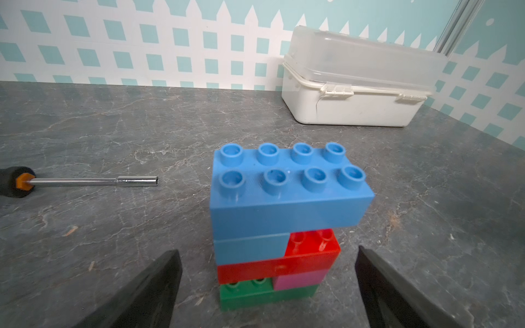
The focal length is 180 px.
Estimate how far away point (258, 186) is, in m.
0.069
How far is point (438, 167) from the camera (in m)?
0.279
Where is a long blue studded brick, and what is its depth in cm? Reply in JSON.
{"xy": [254, 207], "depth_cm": 6.4}
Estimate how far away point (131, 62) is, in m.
0.393
